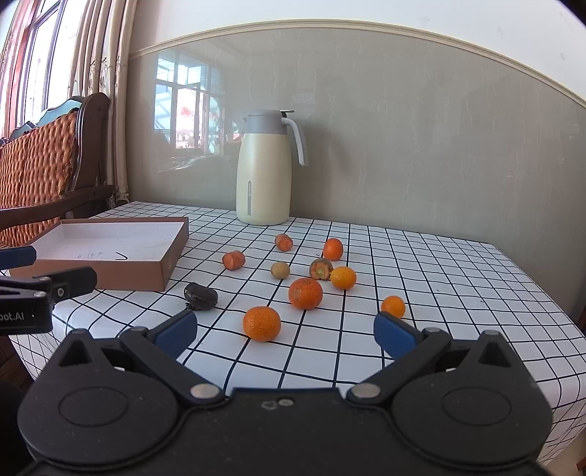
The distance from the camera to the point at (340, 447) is 4 centimetres.
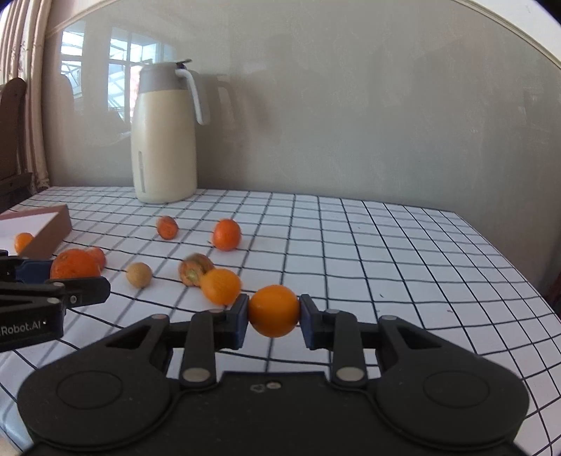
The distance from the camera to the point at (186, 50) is 46 centimetres.
